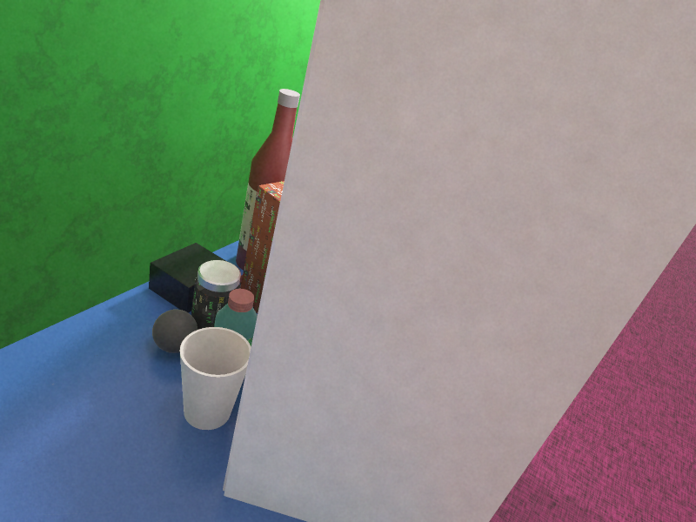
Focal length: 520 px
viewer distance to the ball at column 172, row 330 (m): 0.65
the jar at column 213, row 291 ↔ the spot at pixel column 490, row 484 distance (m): 0.40
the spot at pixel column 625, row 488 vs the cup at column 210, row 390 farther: spot at pixel column 625, row 488
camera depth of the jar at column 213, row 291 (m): 0.67
